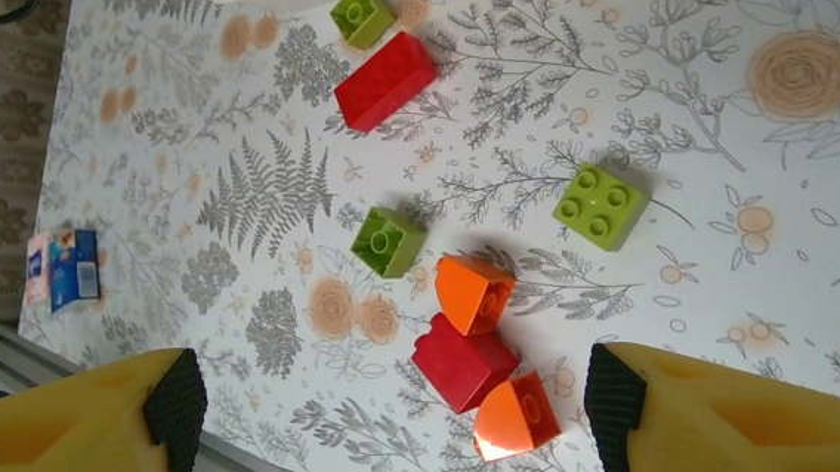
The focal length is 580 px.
Can you confirm whether the gripper is to the right of the green lego at pixel (599, 207)? no
Should the gripper move to the right or to the left in order to pull away from the red lego at pixel (465, 367)? left
Would the fingertips overshoot the level of the red lego at pixel (465, 367) were the gripper moved 30 centimetres forward along its axis? yes
Toward the red lego at pixel (465, 367), does the orange lego at pixel (475, 289) need to move up or down in the image? down
